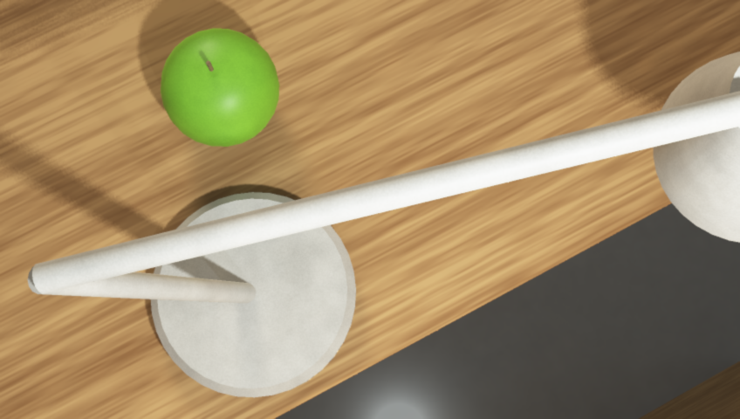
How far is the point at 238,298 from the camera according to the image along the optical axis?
48.8cm

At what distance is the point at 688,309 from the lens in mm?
1417

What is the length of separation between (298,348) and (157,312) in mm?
84

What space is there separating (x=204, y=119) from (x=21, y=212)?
0.138 meters

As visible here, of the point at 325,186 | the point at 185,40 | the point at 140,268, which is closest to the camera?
the point at 140,268

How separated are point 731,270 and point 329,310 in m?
1.110

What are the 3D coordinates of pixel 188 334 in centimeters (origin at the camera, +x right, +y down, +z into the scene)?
(-10.4, 7.2, 50.3)

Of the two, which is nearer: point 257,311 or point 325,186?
point 257,311

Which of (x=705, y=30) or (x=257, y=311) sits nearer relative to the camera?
(x=257, y=311)

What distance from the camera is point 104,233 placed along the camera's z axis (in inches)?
20.96

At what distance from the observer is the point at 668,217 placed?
144.5 cm

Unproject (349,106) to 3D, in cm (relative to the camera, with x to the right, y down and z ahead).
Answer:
(-1.3, -6.4, 54.9)

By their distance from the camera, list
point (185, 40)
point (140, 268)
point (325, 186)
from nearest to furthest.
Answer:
point (140, 268)
point (185, 40)
point (325, 186)

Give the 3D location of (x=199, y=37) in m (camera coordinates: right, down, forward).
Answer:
(-0.097, -0.098, 0.498)

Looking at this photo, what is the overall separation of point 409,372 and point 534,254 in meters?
0.892

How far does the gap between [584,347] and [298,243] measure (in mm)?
990

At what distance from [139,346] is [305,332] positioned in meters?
0.102

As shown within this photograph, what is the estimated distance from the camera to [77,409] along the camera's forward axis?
0.512 meters

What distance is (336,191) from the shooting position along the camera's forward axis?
0.316 m

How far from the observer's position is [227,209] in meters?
0.518

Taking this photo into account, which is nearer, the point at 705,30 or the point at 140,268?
the point at 140,268

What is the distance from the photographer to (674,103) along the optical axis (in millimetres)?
378

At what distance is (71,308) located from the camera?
524 mm
